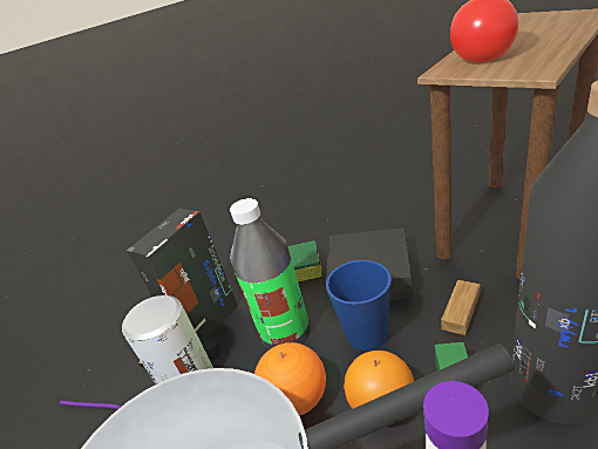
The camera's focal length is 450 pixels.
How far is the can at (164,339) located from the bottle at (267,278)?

approx. 4.9 inches

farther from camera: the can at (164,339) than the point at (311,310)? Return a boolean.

false

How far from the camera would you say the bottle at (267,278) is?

approx. 19.5 inches

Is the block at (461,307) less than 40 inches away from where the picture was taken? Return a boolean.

true

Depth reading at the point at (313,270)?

approx. 25.9 inches

